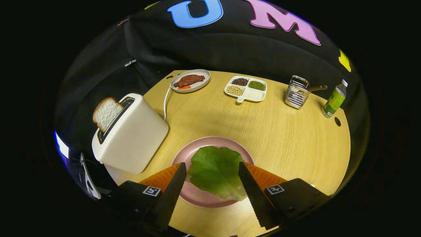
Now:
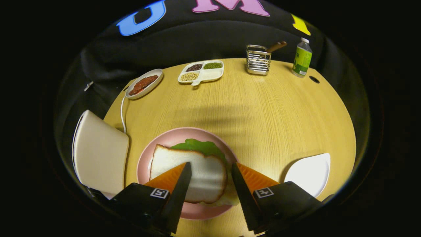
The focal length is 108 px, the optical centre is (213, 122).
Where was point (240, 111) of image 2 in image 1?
[268, 135]
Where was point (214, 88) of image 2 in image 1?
[253, 108]
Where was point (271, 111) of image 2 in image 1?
[290, 143]
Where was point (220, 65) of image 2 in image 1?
[263, 87]
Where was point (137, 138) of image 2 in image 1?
[176, 130]
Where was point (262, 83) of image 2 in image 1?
[293, 116]
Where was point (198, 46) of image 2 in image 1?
[249, 61]
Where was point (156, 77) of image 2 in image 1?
[203, 78]
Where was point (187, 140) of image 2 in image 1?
[221, 147]
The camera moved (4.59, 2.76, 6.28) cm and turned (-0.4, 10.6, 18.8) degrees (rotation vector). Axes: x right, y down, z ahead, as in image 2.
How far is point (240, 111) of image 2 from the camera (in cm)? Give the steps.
Match in image 1: (268, 135)
Lens distortion: too large to triangulate
Estimated depth ≈ 24.0 cm
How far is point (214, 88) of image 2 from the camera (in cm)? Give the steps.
Match in image 1: (253, 108)
Lens distortion: too large to triangulate
Estimated depth ≈ 30.1 cm
